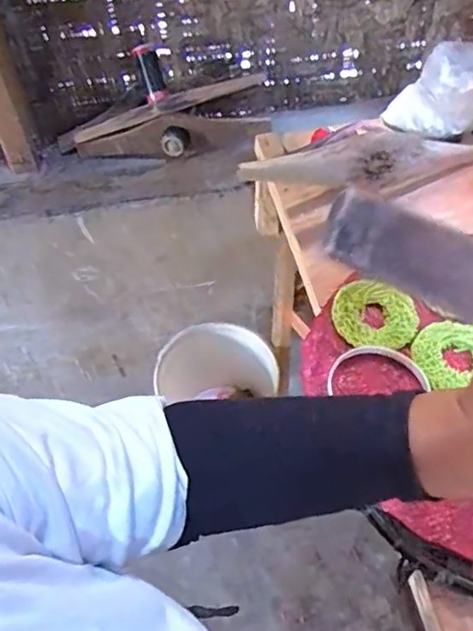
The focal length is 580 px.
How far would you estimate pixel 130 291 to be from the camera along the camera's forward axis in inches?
43.39

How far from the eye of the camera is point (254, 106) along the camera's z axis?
959 millimetres

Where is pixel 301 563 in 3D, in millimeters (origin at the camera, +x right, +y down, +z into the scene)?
(149, 567, 1325)

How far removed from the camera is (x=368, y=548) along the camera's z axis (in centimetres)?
129.5

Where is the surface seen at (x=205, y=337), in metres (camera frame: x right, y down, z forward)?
(-0.060, 0.043, 1.129)

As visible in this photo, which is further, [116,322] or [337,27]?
[116,322]

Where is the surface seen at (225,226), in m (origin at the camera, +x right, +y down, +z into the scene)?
(-0.020, -0.157, 1.012)

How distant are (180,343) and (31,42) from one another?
0.584m

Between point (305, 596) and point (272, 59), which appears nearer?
point (272, 59)

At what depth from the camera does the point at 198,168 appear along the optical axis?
91.3 cm

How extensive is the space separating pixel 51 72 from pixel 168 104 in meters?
0.205

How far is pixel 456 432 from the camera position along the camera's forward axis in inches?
10.39

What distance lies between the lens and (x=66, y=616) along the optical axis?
0.255 meters

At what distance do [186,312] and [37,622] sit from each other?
936 millimetres

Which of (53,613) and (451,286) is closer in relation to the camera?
(451,286)

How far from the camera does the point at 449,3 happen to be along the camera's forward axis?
886 mm

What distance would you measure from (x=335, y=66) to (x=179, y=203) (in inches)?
13.13

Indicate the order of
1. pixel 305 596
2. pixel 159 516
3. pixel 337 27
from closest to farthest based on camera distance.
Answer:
pixel 159 516, pixel 337 27, pixel 305 596

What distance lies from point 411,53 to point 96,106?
520 millimetres

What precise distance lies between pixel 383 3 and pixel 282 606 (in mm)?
1171

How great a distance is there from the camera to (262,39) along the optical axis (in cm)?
88.3

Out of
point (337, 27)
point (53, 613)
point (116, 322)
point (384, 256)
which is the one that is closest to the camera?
point (384, 256)

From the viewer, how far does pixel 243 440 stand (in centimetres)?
37.3
